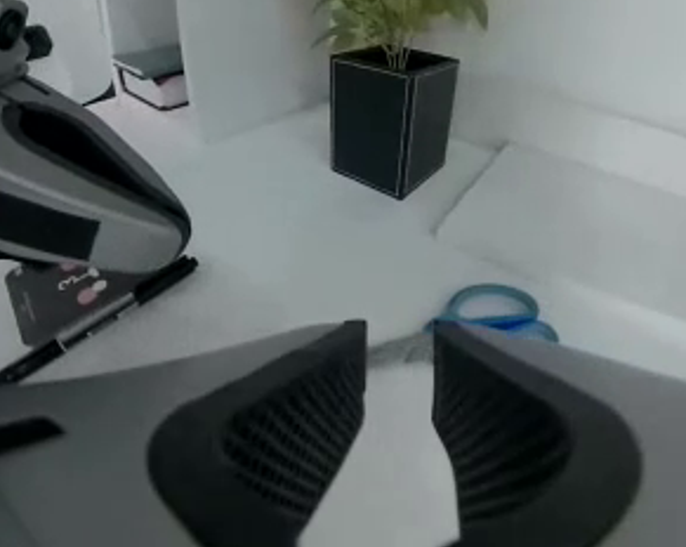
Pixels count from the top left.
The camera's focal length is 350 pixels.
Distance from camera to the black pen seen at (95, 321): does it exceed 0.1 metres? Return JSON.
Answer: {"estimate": true}
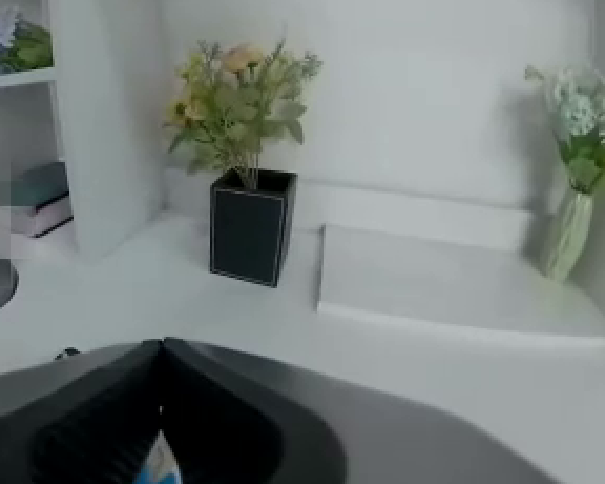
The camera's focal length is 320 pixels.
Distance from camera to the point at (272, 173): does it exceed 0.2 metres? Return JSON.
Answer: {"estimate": true}
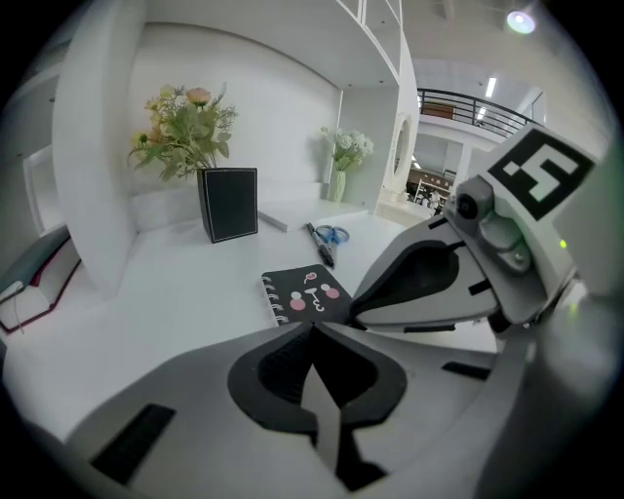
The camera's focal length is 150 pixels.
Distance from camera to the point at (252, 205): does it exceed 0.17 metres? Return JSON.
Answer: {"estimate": true}
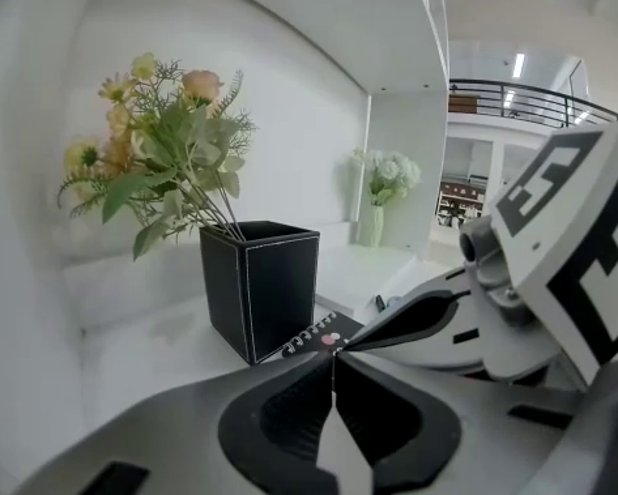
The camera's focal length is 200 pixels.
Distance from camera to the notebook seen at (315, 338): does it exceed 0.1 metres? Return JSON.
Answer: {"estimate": true}
